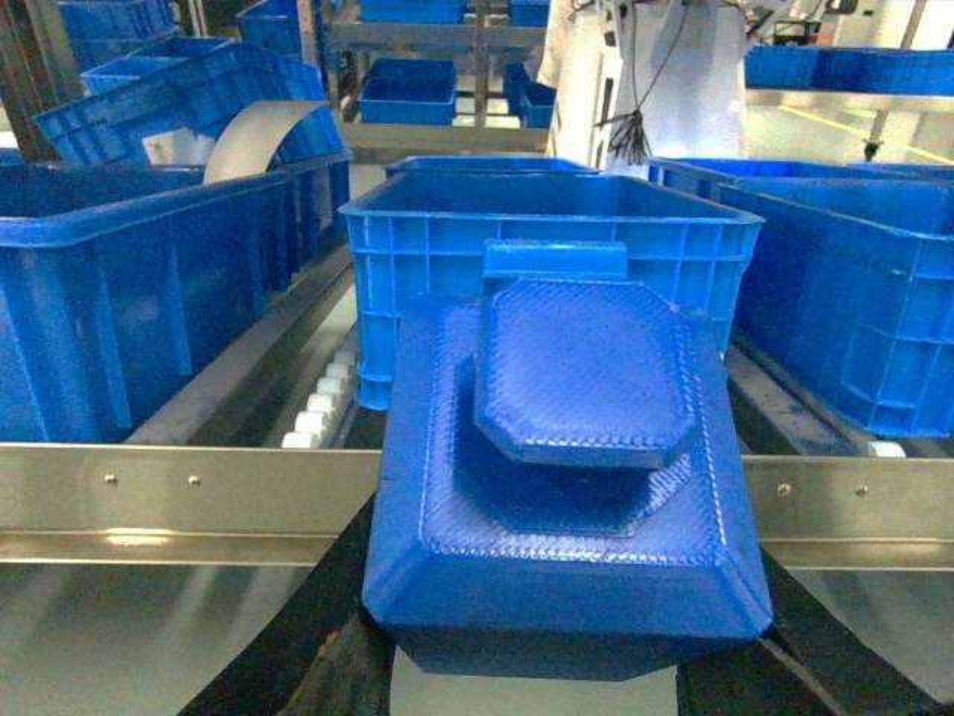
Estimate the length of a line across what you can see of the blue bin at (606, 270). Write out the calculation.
Physical size ≈ 29.3 cm
Edges: (358, 294), (750, 257)
Apparent size = sqrt((750 - 358)^2 + (294 - 257)^2) = 394 px
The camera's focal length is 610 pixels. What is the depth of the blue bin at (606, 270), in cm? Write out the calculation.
Depth = focal length * physical size / apparent size = 610 * 29.3 / 394 = 45.4 cm
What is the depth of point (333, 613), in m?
0.06
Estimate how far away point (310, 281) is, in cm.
81.8
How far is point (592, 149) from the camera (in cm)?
148.0
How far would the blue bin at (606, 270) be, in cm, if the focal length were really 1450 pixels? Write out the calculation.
Depth = focal length * physical size / apparent size = 1450 * 29.3 / 394 = 107.8 cm
